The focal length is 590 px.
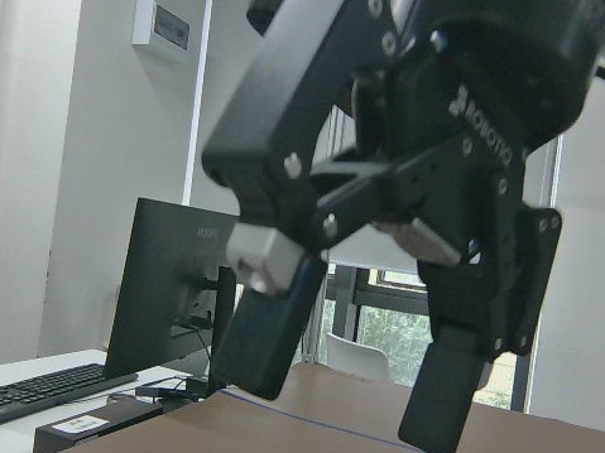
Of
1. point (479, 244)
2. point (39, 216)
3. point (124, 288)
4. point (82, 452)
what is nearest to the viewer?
point (479, 244)

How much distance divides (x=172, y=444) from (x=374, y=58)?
2.753 ft

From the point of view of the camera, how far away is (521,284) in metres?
0.277

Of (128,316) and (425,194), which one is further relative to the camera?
(128,316)

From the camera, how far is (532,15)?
0.227 meters

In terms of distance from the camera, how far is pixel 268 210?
174 mm

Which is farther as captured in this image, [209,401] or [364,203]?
[209,401]

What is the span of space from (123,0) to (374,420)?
2.150m

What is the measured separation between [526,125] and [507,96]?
0.66 inches

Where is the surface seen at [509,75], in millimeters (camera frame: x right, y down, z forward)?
(81, -59, 229)

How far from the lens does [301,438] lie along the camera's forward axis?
0.998 meters

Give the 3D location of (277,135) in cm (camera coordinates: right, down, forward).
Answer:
(-0.7, -2.6, 16.6)

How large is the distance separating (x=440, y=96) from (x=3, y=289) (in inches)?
101.25

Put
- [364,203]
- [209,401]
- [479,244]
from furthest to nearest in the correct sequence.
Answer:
[209,401]
[479,244]
[364,203]

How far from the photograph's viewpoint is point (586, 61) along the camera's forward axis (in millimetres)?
235

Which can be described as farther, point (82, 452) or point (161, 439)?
point (161, 439)

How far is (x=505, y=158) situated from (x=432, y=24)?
0.063 m

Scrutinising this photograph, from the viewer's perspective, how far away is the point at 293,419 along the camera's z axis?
1092 mm

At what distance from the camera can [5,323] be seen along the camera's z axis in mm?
2397

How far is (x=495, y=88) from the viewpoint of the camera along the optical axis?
0.224 m

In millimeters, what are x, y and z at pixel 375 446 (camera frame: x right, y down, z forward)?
(128, 383, 1011)

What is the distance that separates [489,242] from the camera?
245mm

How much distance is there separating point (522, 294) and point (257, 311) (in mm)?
150
